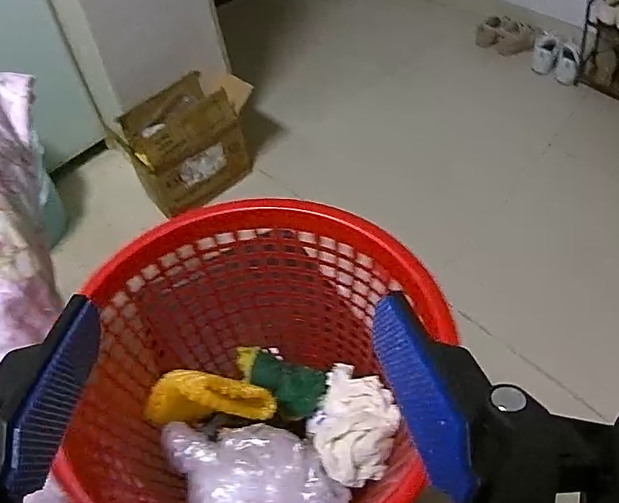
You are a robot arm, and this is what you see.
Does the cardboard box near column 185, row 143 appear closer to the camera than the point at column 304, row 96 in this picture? Yes
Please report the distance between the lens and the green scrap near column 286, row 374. Around 35.8 cm
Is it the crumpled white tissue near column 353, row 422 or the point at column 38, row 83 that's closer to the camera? The crumpled white tissue near column 353, row 422
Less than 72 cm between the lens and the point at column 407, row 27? No
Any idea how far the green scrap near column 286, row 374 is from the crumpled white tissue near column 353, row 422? Around 9.0 cm
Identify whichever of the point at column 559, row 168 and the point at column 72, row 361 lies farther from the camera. The point at column 559, row 168
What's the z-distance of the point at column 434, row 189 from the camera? Around 117.4 cm
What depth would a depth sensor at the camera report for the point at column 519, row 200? Around 111.5 cm
